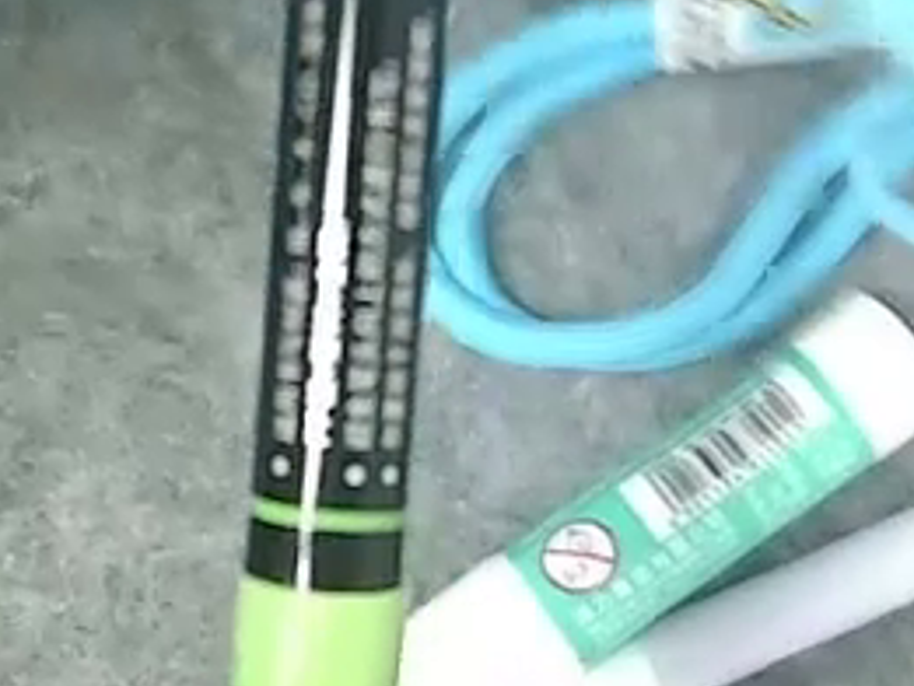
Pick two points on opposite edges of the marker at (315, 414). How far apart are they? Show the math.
Actual span ~ 1.1 cm
Endpoints: (260, 410), (407, 422)
Apparent span = sqrt((407 - 260)**2 + (422 - 410)**2) = 147 px
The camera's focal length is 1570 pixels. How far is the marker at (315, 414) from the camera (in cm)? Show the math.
Distance from the camera = focal length * actual span / apparent span = 1570 * 1.1 / 147 = 11.7 cm
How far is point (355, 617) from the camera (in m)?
0.121
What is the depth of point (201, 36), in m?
0.206
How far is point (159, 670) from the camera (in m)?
0.223
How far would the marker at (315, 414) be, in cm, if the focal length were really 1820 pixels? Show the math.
Distance from the camera = focal length * actual span / apparent span = 1820 * 1.1 / 147 = 13.6 cm
